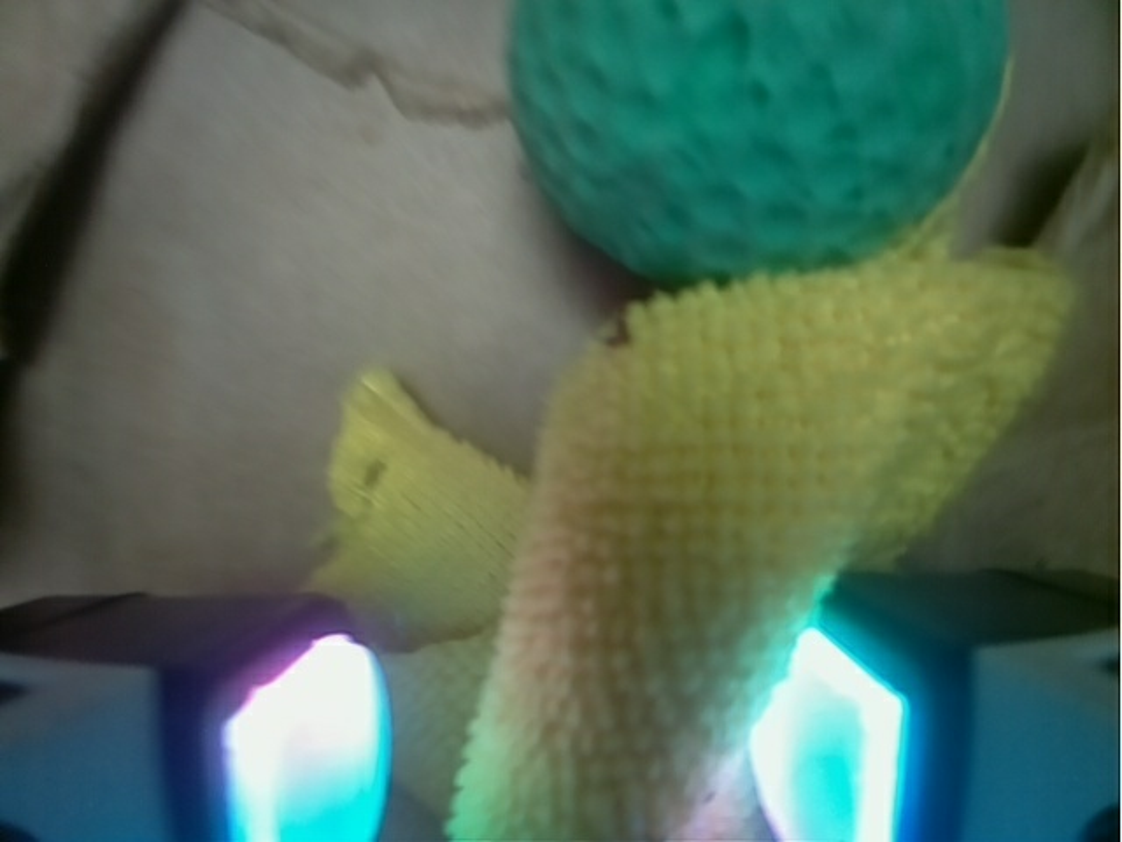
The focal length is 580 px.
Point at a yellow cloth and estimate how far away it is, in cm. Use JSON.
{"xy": [700, 527], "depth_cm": 5.8}
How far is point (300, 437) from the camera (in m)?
0.072
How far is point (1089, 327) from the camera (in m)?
0.068
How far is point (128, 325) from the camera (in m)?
0.069
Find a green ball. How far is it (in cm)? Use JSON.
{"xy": [754, 123], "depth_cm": 4.0}
